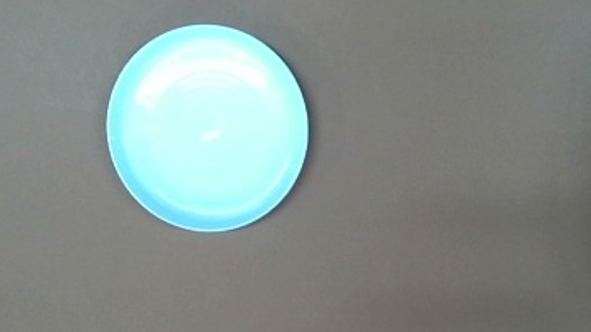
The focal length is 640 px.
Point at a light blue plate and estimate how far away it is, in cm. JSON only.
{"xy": [208, 132], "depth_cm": 59.5}
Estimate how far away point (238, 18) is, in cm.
57.8
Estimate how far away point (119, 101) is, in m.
0.585
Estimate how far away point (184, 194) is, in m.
0.610
